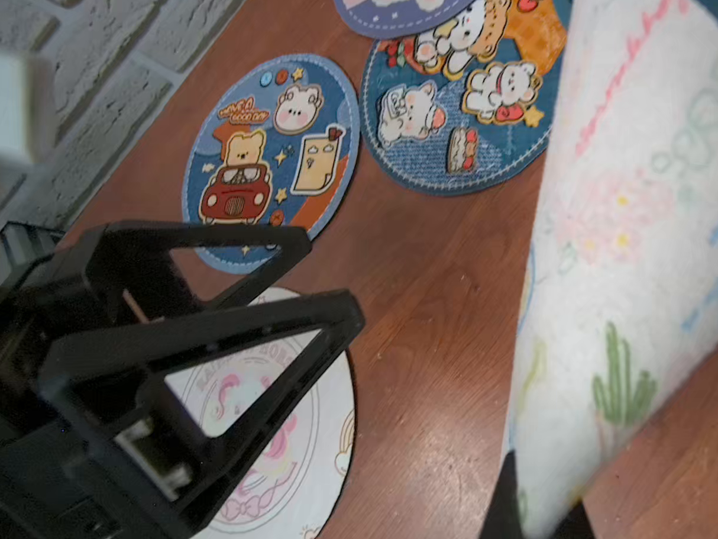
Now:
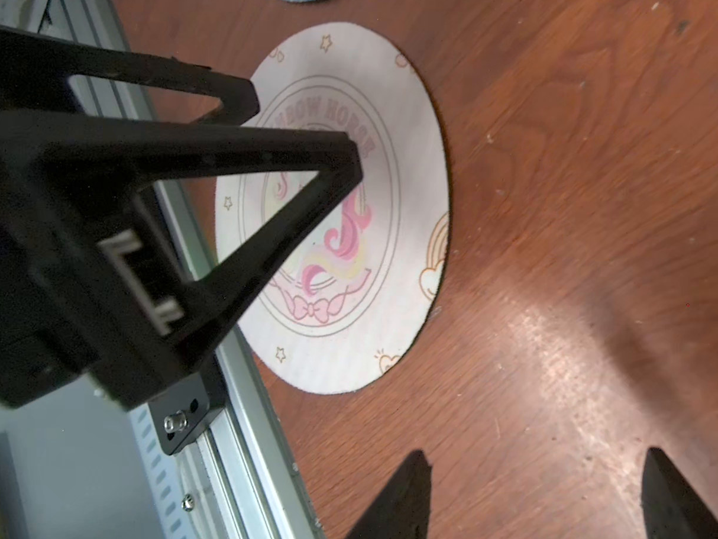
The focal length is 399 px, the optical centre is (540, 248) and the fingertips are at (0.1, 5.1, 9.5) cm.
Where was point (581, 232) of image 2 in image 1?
[439, 407]
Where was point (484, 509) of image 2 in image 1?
out of view
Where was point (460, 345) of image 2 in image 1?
[367, 505]
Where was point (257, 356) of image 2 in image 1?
out of view
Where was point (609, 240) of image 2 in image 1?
[455, 409]
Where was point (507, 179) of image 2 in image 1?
[392, 381]
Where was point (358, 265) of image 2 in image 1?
[286, 461]
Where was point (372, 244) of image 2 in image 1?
[297, 442]
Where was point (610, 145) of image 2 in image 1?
[449, 352]
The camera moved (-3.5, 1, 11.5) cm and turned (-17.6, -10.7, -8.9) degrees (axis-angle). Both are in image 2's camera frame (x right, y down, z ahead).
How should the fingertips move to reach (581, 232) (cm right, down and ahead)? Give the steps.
In image 1: (439, 407)
Lens distortion: small
With the camera's turn undone = (439, 407) rotated by (17.6, 10.7, 8.9) degrees = (508, 264)
Disparity in x = 508 - 581 = -73 px
Pixels from centre = 508 - 540 = -32 px
Depth = (focal length * move right - pixels from centre * move ahead) / disparity = (399 * (-3.5) - (-32) * 11.5) / (-73) = (-1396.5 - (-368)) / (-73) = -1028.5 / (-73) = 14.1 cm
Right of the camera = (x - centre x) * depth / focal length = (581 - 540) * 14.1 / 399 = 1.4 cm
Down from the camera = (y - centre y) * depth / focal length = (232 - 248) * 14.1 / 399 = -0.6 cm
From the fingertips = (right, down, depth) - fingertips = (1.4, -0.6, 14.1) - (0.1, 5.1, 9.5) = (1.3, -5.7, 4.6) cm
Between the fingers? no
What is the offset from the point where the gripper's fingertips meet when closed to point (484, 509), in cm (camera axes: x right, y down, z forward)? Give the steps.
In image 1: out of view, so can't triangulate
Estimated depth: about 16.4 cm
Right of the camera: about -2.3 cm
Down from the camera: about 10.0 cm
From the fingertips = (right, down, depth) - fingertips = (-2.3, 10.0, 16.4) - (0.1, 5.1, 9.5) = (-2.4, 4.9, 6.9) cm
Between the fingers? no
